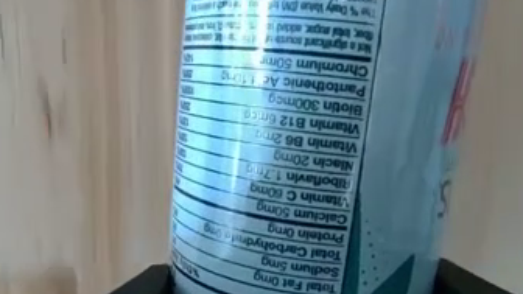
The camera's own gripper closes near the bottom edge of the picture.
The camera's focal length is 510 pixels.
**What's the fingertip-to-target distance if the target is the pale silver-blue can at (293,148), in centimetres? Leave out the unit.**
4.1

